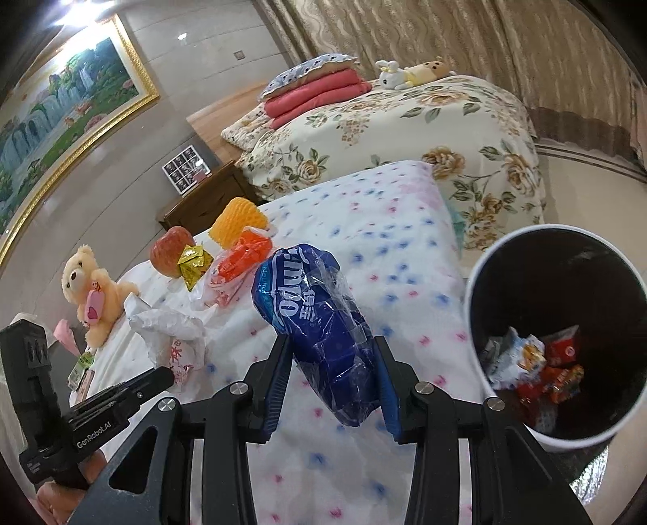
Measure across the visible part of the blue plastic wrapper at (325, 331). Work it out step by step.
Physical span ~ 3.8 cm
Endpoints: (293, 354), (357, 310)
Span in pixels = sqrt((357 - 293)**2 + (354 - 310)**2) = 78 px
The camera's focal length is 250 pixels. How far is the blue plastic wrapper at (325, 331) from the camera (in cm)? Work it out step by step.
Depth = focal length * physical span / span in pixels = 250 * 3.8 / 78 = 12.2 cm
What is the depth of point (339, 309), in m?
0.118
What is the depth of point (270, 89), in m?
1.067
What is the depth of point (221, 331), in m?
0.232
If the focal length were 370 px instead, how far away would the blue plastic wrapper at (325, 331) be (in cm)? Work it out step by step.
Depth = focal length * physical span / span in pixels = 370 * 3.8 / 78 = 18.0 cm
